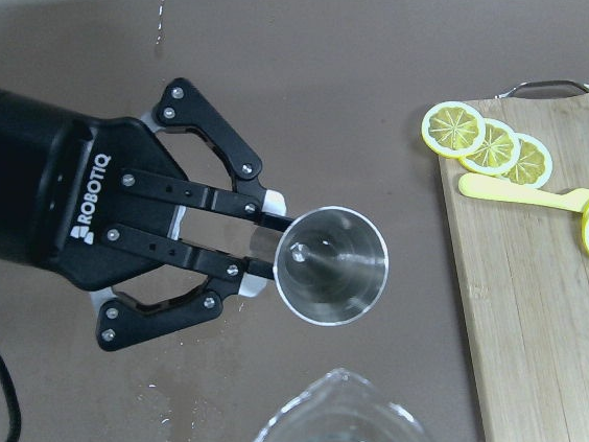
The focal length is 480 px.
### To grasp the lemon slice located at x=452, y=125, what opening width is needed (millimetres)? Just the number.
58

